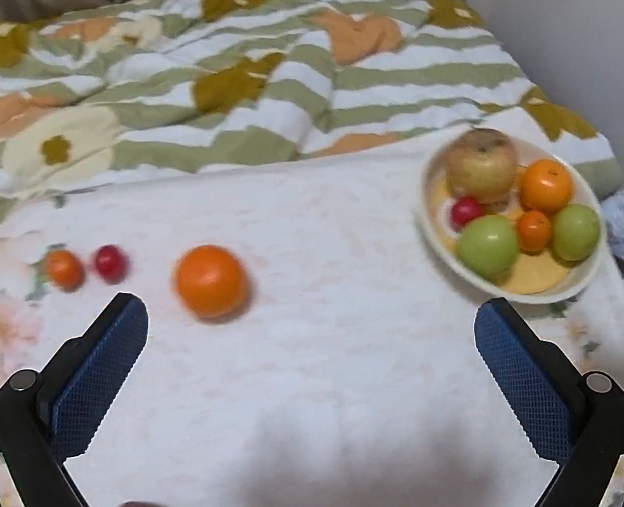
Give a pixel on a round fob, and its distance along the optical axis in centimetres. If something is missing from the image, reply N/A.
N/A
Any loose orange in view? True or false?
true
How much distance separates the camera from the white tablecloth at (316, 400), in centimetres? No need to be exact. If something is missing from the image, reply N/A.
28 cm
